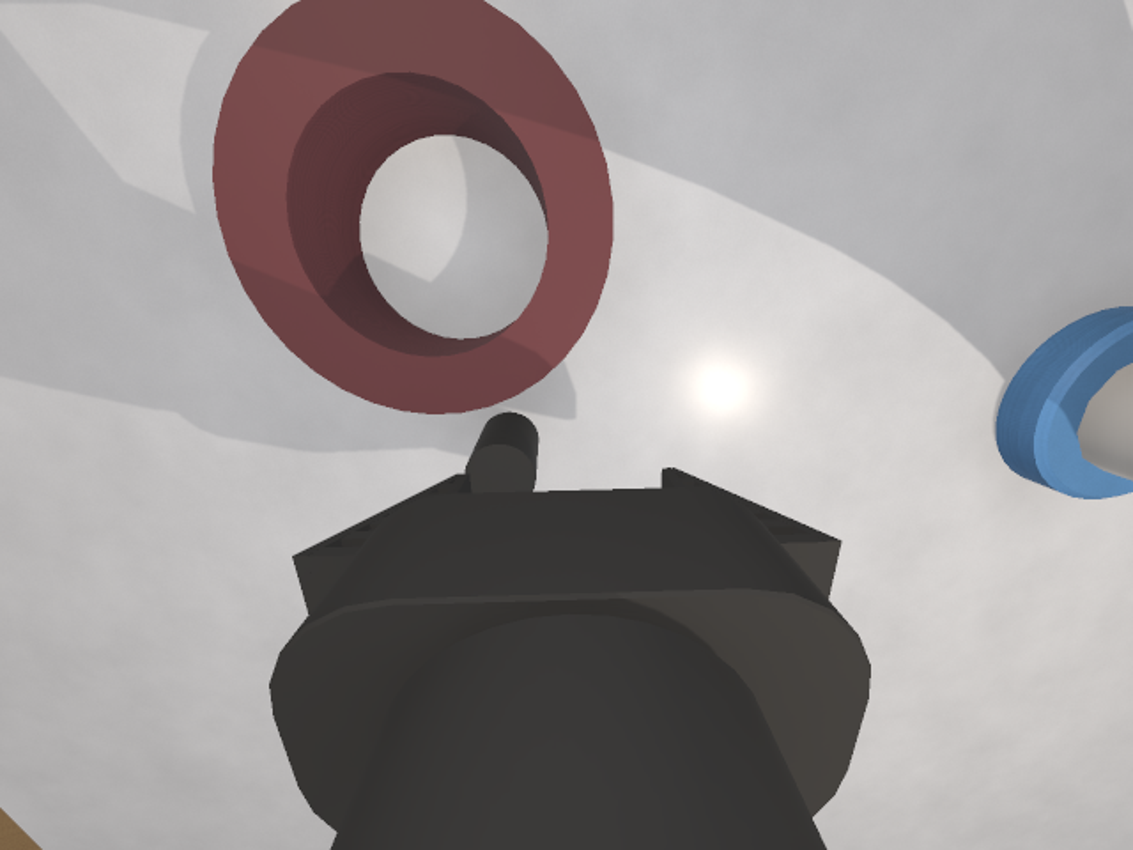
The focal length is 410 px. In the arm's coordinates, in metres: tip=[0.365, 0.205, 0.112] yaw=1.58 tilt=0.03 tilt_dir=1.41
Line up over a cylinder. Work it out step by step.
Cylinder: at (505, 455)
Spot straight below the gripper: (561, 433)
Error right in the picture ≈ -0.022 m
Error up in the picture ≈ 0.007 m, after correcting for the viewing angle (in raw pixels, the point is below the landing spot)
Picture right, in the arm's axes = (cos(yaw), sin(yaw)) = (cos(1.58), sin(1.58)) = (-0.009, 1.000)
Picture up, in the arm's axes = (-sin(yaw), cos(yaw)) = (-1.000, -0.009)
Move = error right × picture right + error up × picture up = -0.022 × (-0.009, 1.000) + 0.007 × (-1.000, -0.009) = (-0.007, -0.022) m
New position = tip + move = (0.365, 0.205) + (-0.007, -0.022) = (0.358, 0.183) m
Distance to move = √((-0.007)² + (-0.022)²) = 0.023 m
Lined up before moving (within 0.02 m)? 0.023 ≥ 0.02, so no
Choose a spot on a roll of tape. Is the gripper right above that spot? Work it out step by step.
Roll of tape: at (326, 156)
Spot straight below the gripper: (561, 433)
Error right in the picture ≈ -0.072 m
Error up in the picture ≈ 0.107 m
Picture right, in the arm's axes = (cos(yaw), sin(yaw)) = (cos(1.58), sin(1.58)) = (-0.009, 1.000)
Picture up, in the arm's axes = (-sin(yaw), cos(yaw)) = (-1.000, -0.009)
Move = error right × picture right + error up × picture up = -0.072 × (-0.009, 1.000) + 0.107 × (-1.000, -0.009) = (-0.106, -0.073) m
New position = tip + move = (0.365, 0.205) + (-0.106, -0.073) = (0.259, 0.132) m
Distance to move = √((-0.106)² + (-0.073)²) = 0.129 m
Lined up (within 0.02 m)? 0.129 ≥ 0.02, so no
